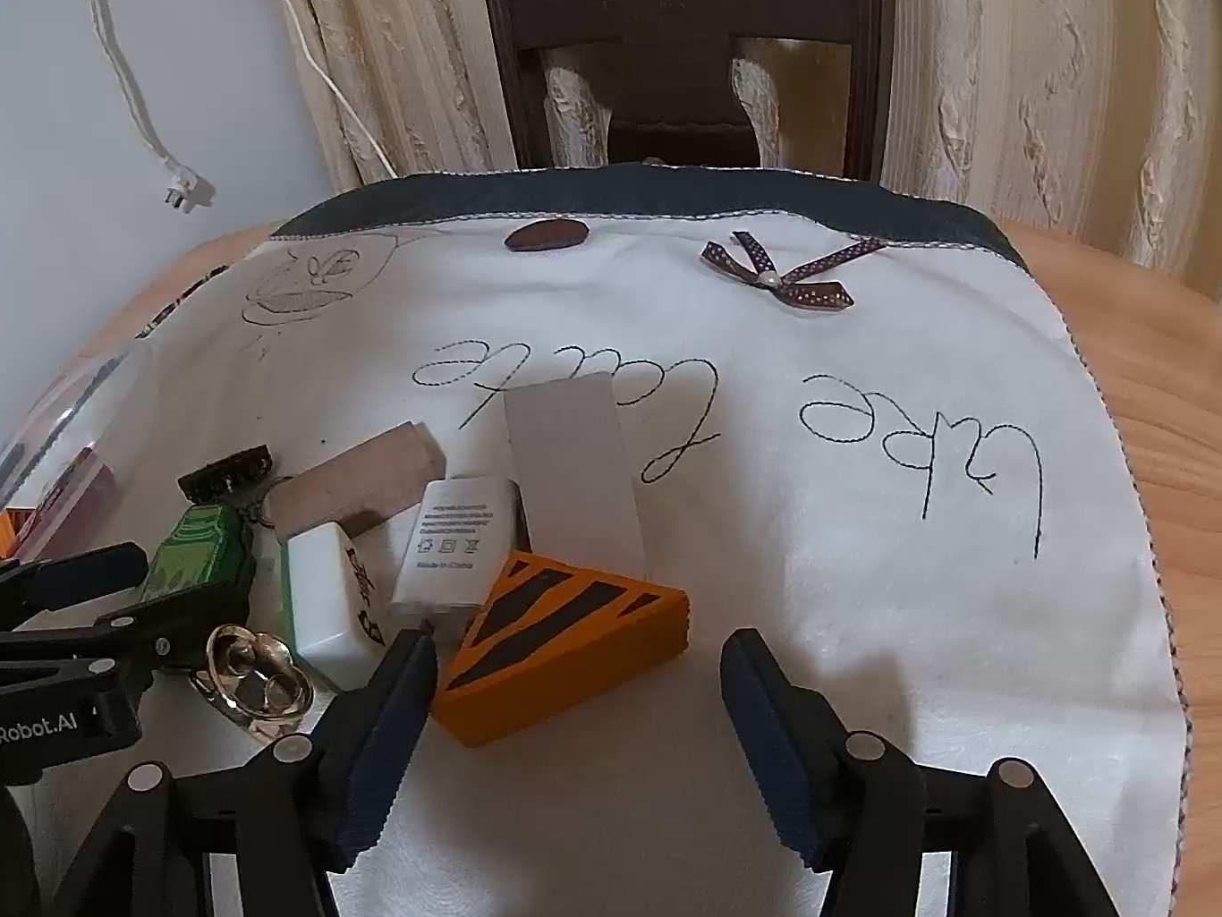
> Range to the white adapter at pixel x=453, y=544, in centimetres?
13.8 centimetres
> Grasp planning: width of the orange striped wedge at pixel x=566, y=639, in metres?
0.048 metres
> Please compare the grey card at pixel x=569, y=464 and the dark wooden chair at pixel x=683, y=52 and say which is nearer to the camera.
The grey card
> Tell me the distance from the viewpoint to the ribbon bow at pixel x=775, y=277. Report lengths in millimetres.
231 millimetres
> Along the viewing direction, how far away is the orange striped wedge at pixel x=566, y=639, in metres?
0.110 metres
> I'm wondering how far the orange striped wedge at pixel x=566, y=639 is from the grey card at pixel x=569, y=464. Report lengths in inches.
2.0 inches
